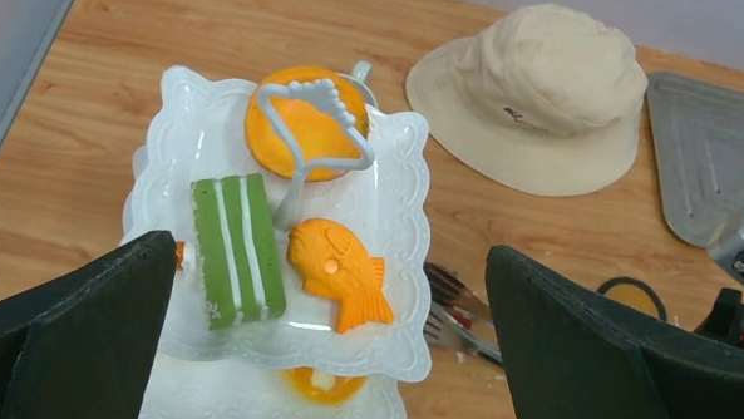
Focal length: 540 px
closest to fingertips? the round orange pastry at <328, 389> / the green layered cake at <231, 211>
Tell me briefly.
That would be the green layered cake.
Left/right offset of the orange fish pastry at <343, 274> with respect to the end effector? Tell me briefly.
Approximately 0.005 meters right.
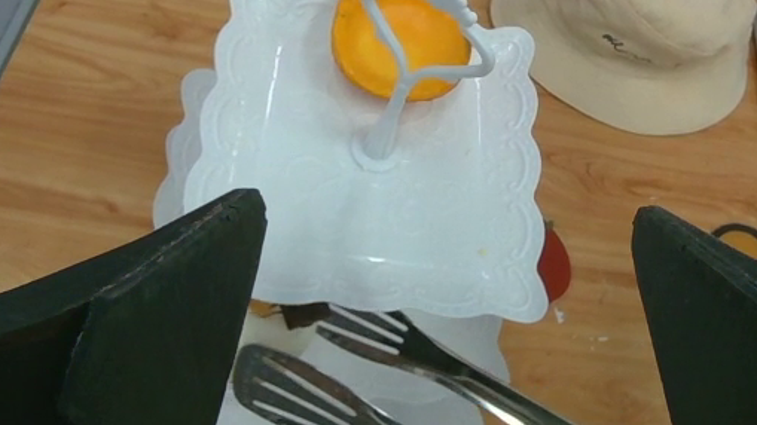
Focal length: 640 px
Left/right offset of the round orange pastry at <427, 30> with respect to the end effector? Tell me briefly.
Approximately 0.012 meters left.
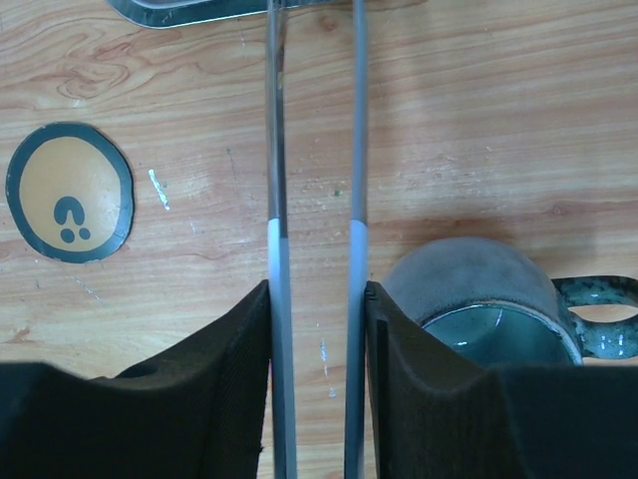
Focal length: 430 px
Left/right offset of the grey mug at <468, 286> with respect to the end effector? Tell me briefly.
Approximately 0.058 meters right.
